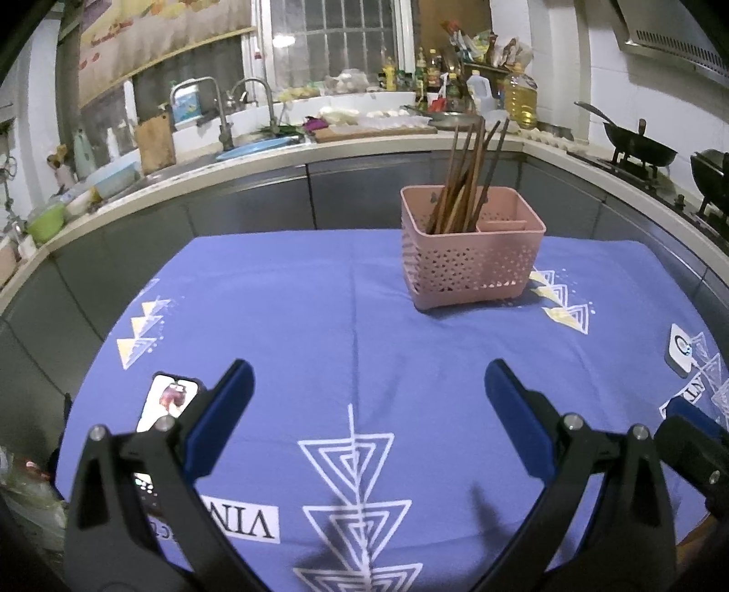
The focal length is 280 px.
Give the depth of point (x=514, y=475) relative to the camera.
7.0 inches.
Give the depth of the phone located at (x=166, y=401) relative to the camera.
8.9 inches.
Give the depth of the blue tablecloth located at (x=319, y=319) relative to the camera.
13.1 inches.
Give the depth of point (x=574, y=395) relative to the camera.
8.8 inches.
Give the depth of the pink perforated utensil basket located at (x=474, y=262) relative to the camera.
11.7 inches.
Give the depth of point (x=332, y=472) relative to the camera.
7.8 inches.
